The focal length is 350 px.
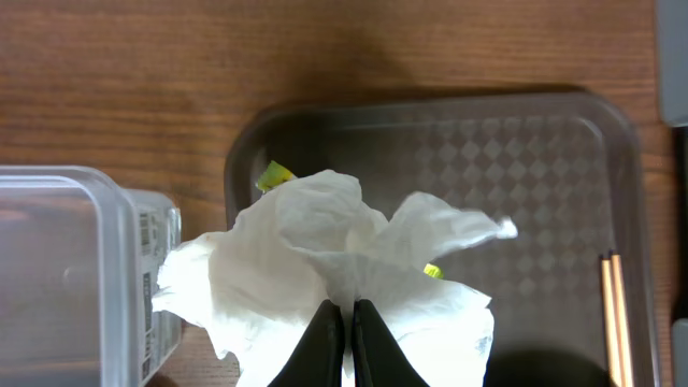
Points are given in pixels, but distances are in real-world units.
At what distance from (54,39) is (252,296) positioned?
0.262m

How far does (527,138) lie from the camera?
26.5 cm

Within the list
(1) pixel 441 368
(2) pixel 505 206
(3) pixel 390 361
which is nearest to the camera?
(3) pixel 390 361

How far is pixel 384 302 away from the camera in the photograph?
10.3 centimetres

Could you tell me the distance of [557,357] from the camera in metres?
0.262

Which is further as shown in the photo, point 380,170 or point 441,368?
point 380,170

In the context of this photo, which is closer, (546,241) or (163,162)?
(163,162)

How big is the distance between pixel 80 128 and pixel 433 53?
0.259 metres

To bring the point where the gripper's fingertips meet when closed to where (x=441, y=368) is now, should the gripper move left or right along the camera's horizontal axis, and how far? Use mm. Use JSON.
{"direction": "right", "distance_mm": 33}

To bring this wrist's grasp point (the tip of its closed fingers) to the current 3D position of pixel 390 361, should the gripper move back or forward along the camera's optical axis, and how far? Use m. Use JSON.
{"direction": "back", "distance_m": 0.034}

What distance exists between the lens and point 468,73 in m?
0.264

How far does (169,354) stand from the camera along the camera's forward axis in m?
0.225

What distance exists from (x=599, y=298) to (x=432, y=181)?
0.521ft

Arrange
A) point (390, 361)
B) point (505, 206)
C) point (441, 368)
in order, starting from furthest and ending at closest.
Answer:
point (505, 206) → point (441, 368) → point (390, 361)

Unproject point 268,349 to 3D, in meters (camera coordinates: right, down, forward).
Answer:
(-0.024, 0.048, 0.107)

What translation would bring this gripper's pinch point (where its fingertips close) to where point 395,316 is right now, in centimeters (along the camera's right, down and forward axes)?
(1.6, 0.4, 1.1)

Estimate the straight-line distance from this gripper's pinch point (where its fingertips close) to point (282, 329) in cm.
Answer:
2.1

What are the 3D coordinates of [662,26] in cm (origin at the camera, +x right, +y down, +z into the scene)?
(25.0, -13.3, 27.4)

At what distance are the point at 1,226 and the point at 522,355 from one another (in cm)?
38.0

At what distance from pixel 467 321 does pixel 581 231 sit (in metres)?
0.207

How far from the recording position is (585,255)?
0.873 ft

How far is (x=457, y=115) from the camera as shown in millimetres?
260

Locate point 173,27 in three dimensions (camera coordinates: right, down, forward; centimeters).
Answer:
(-12.4, -11.9, 24.7)

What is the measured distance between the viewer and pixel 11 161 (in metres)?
0.236

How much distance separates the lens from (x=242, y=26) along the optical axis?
251 mm

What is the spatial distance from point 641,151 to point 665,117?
0.033 meters
